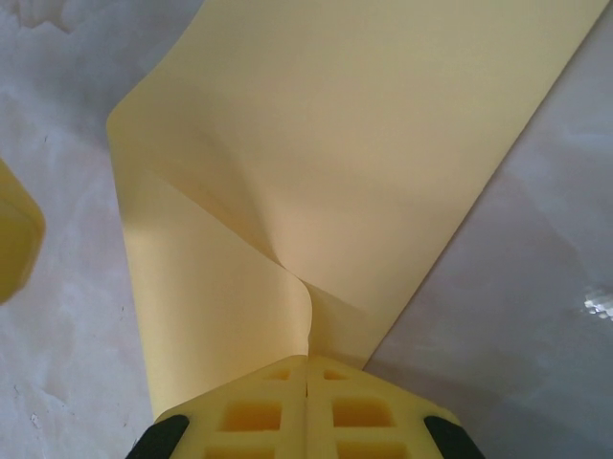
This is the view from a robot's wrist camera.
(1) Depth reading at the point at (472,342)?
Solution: 3 inches
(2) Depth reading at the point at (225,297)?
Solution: 4 inches
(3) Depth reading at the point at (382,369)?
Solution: 4 inches
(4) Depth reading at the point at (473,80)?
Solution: 3 inches
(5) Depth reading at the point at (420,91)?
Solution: 3 inches
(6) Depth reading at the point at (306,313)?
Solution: 4 inches
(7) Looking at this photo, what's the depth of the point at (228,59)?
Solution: 4 inches
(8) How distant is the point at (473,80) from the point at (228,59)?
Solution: 3 inches
